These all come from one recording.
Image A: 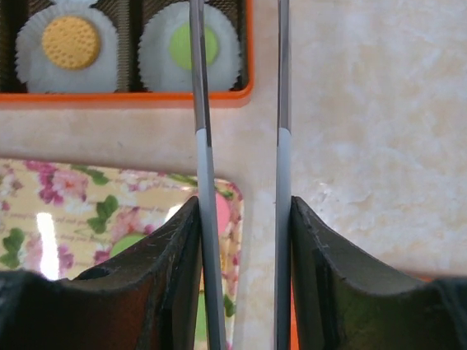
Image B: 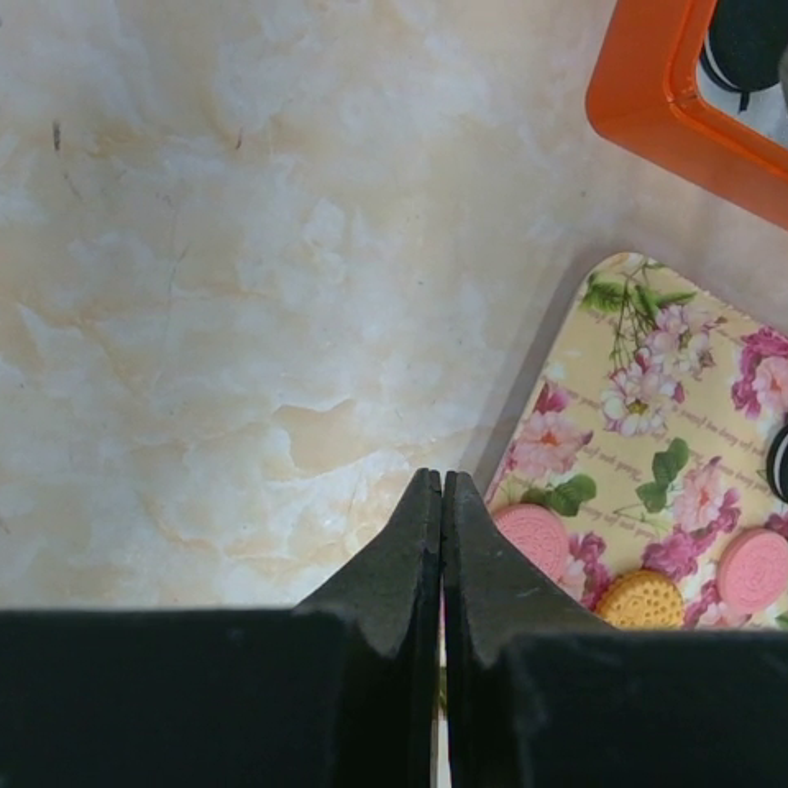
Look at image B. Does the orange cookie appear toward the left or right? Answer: right
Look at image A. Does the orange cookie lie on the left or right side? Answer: left
